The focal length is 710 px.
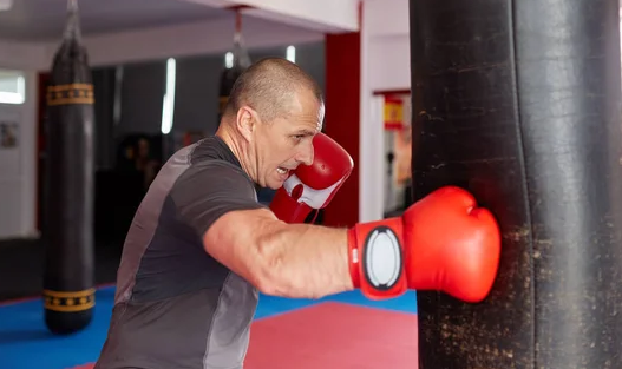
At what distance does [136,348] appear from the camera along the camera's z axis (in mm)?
1312

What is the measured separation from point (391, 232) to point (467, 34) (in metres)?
0.30

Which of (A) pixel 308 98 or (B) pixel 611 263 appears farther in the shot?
(A) pixel 308 98

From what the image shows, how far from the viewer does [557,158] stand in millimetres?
992

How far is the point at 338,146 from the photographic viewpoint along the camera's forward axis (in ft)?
7.09

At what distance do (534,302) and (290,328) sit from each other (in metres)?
3.91

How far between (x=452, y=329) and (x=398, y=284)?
0.13 meters

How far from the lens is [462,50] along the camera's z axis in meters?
1.03

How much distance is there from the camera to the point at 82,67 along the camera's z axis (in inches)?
175

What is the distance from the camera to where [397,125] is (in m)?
10.0

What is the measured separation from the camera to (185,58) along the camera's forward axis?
379 inches

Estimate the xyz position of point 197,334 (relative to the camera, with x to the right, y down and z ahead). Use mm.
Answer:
(-211, 279, 1319)

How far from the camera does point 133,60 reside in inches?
374

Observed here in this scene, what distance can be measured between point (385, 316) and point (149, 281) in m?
4.12

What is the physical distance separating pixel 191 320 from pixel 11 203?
10.2 metres

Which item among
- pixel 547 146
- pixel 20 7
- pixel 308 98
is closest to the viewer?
pixel 547 146

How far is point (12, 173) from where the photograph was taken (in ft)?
34.7

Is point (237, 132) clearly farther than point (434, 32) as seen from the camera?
Yes

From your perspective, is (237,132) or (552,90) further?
(237,132)

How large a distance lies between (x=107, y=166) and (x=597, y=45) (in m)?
10.7

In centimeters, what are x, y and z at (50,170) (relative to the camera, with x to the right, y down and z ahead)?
(-165, -9, 447)

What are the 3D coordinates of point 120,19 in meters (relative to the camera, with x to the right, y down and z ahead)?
(-2.31, -2.01, 8.66)

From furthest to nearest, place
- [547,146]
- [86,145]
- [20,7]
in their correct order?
[20,7]
[86,145]
[547,146]
